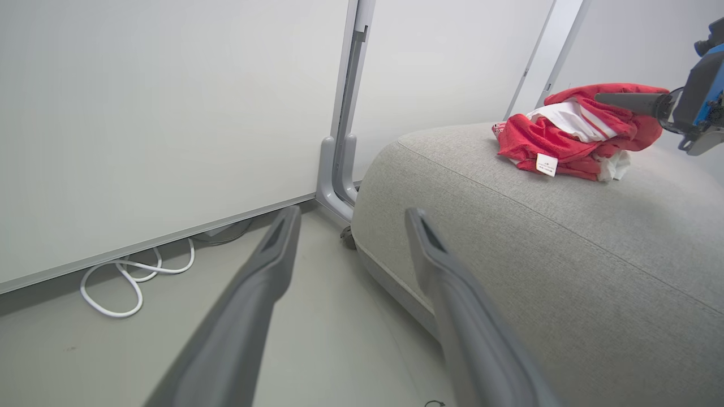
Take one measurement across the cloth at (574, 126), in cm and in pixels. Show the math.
Real size ≈ 19.4 cm
Edges: (510, 117), (657, 138)
Size in pixels = √((657 - 510)² + (138 - 117)²) = 148 px
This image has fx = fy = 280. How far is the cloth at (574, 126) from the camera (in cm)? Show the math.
Depth = focal length · real size / size in pixels = 280 · 19.4 / 148 = 36.7 cm
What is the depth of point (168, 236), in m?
0.54
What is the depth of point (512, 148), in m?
0.39
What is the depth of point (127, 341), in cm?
42.6
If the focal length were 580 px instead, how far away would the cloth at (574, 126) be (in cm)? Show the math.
Depth = focal length · real size / size in pixels = 580 · 19.4 / 148 = 76.0 cm
